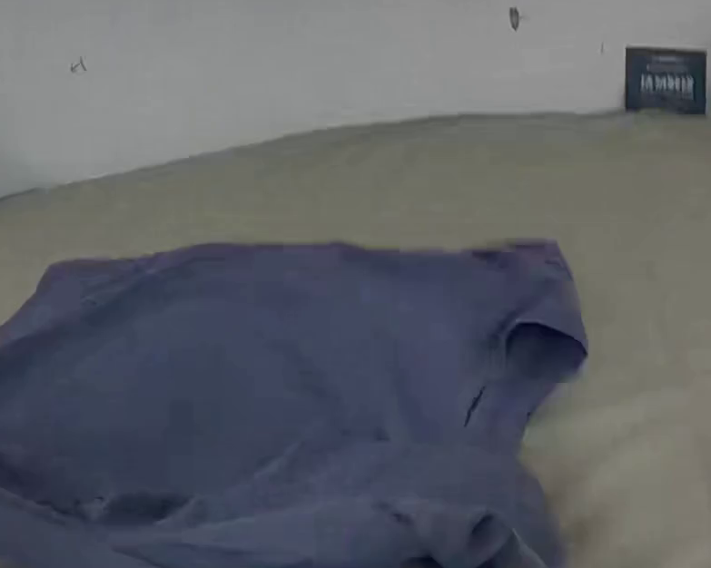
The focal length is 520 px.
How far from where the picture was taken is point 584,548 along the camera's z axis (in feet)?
0.748

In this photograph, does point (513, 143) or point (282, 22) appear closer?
point (513, 143)

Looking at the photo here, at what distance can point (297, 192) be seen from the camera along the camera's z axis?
72.2 cm

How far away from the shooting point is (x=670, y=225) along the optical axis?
462 millimetres

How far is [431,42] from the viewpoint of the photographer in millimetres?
943

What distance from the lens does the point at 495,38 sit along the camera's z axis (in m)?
0.913

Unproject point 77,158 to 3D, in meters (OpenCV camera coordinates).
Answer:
(-0.725, -0.331, 1.215)

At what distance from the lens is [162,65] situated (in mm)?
1057

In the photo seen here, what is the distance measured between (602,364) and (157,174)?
3.038ft

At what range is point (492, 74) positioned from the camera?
951 millimetres

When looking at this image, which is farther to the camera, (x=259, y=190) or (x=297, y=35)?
(x=297, y=35)

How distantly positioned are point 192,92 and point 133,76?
0.521ft

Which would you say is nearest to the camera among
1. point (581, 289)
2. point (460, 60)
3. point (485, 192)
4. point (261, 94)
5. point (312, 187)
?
point (581, 289)

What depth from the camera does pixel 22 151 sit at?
4.037 feet

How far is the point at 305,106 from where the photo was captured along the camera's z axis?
1057mm

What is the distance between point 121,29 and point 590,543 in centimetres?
125.5

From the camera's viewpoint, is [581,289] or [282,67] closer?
[581,289]

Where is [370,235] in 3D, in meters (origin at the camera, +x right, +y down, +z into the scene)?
(0.016, -0.052, 0.558)

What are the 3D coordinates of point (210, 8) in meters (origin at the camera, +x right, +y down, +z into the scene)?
(-0.322, -0.572, 0.976)

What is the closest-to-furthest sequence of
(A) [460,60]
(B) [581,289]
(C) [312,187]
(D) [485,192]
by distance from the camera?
(B) [581,289] < (D) [485,192] < (C) [312,187] < (A) [460,60]

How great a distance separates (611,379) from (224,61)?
39.59 inches

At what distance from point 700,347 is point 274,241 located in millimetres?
452

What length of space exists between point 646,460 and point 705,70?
0.958 meters
